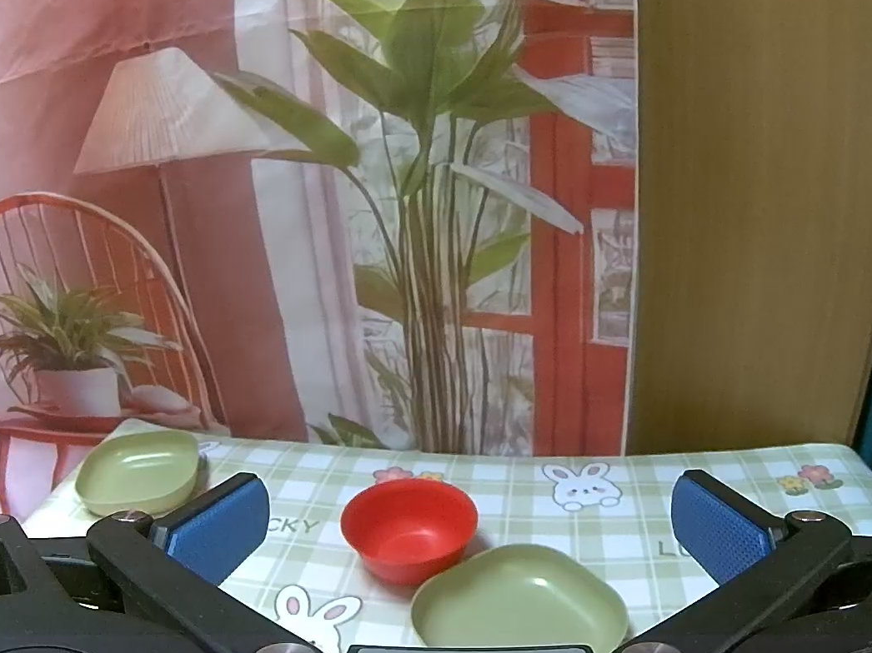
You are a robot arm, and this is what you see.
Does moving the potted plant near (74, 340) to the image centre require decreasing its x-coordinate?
no
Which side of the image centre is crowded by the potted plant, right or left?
left
